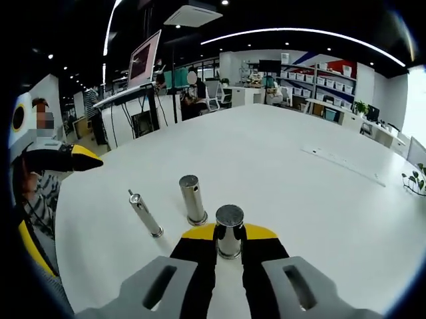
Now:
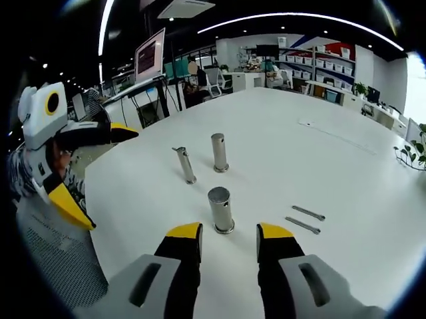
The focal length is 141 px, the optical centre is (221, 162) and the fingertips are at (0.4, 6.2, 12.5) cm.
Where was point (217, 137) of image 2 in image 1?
[191, 184]
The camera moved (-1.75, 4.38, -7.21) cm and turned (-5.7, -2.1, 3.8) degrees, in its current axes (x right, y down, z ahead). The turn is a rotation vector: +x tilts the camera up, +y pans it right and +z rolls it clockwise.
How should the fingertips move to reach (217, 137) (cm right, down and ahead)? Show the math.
Match in image 1: (191, 184)
Lens distortion: small
Corrected for the turn = (191, 184) rotated by (5.7, 2.1, -3.8) degrees = (198, 171)
Shift in y = 171 − 137 = 34 px
Pixels from centre = 171 − 162 = 9 px
Depth = (focal length × move down − pixels from centre × move ahead) ÷ shift = (141 × 4.38 − 9 × (-7.21)) ÷ 34 = (617.58 − (-64.89)) ÷ 34 = 682.47 ÷ 34 = 20.1 cm
Right of the camera = (x − centre x) × depth ÷ focal length = (217 − 221) × 20.1 ÷ 141 = -0.6 cm
Down from the camera = (y − centre y) × depth ÷ focal length = (137 − 162) × 20.1 ÷ 141 = -3.6 cm
From the fingertips = (right, down, depth) − fingertips = (-0.6, -3.6, 20.1) − (0.4, 6.2, 12.5) = (-1.0, -9.8, 7.6) cm
Would the fingertips close on that exact spot? no
